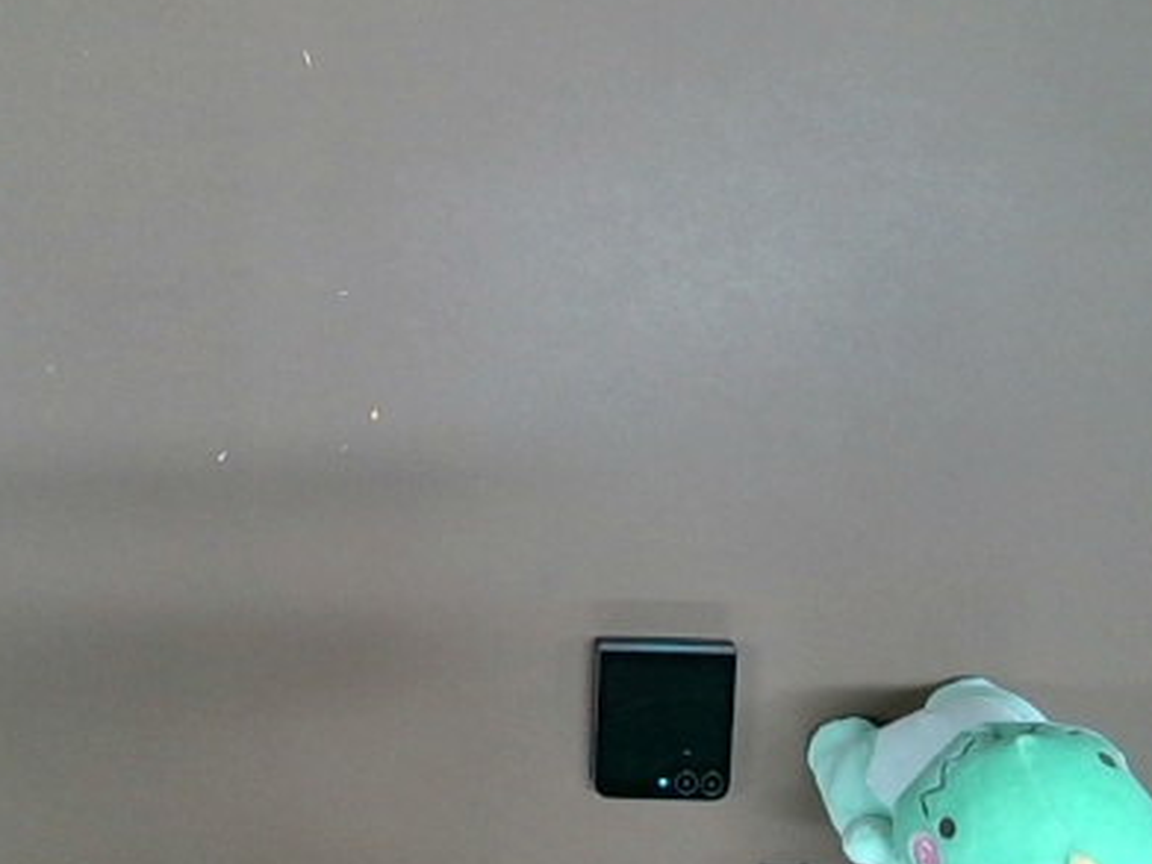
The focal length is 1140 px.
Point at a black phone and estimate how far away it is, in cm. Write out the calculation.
Pixel: (661, 691)
Edge pixels: (661, 798), (665, 639)
Apparent size = √((665 − 661)² + (798 − 639)²) = 159 px
Actual size ≈ 8.3 cm
Distance = focal length × actual size / apparent size = 1140 × 8.3 / 159 = 59.5 cm
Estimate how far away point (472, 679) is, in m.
0.596
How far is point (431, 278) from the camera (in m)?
0.573
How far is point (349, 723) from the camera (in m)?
0.600
